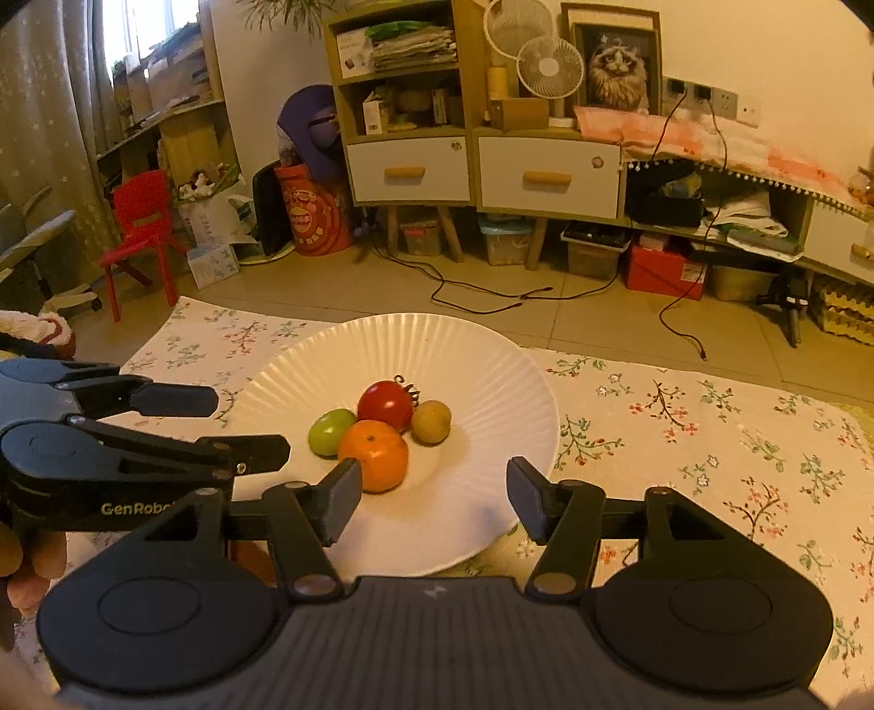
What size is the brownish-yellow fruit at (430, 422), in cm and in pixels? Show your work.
Real size: about 2.7 cm
Endpoints: (430, 443), (432, 400)
Apparent size = sqrt((432 - 430)^2 + (443 - 400)^2) = 43 px
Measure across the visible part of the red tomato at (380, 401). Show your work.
Real size: about 3.4 cm
Endpoints: (362, 396), (413, 411)
Apparent size = sqrt((413 - 362)^2 + (411 - 396)^2) = 53 px
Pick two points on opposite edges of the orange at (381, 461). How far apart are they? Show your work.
Real size: about 4.3 cm
Endpoints: (351, 425), (399, 483)
Apparent size = sqrt((399 - 351)^2 + (483 - 425)^2) = 75 px
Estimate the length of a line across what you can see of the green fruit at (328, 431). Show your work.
Real size: about 3.4 cm
Endpoints: (316, 453), (343, 408)
Apparent size = sqrt((343 - 316)^2 + (453 - 408)^2) = 52 px
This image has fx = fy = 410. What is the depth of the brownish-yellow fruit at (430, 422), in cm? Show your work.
Distance from the camera = focal length * real size / apparent size = 410 * 2.7 / 43 = 25.7 cm
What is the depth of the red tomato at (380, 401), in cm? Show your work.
Distance from the camera = focal length * real size / apparent size = 410 * 3.4 / 53 = 26.3 cm
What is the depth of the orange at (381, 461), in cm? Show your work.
Distance from the camera = focal length * real size / apparent size = 410 * 4.3 / 75 = 23.5 cm
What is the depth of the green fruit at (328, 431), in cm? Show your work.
Distance from the camera = focal length * real size / apparent size = 410 * 3.4 / 52 = 26.8 cm
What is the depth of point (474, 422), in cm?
26.0
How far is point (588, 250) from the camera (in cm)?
100.2
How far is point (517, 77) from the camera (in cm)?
88.9
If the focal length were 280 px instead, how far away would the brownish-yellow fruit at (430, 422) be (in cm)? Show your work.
Distance from the camera = focal length * real size / apparent size = 280 * 2.7 / 43 = 17.6 cm
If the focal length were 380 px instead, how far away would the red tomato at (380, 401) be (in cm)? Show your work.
Distance from the camera = focal length * real size / apparent size = 380 * 3.4 / 53 = 24.4 cm
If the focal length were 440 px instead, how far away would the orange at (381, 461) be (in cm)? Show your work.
Distance from the camera = focal length * real size / apparent size = 440 * 4.3 / 75 = 25.2 cm
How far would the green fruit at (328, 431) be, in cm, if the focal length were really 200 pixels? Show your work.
Distance from the camera = focal length * real size / apparent size = 200 * 3.4 / 52 = 13.1 cm
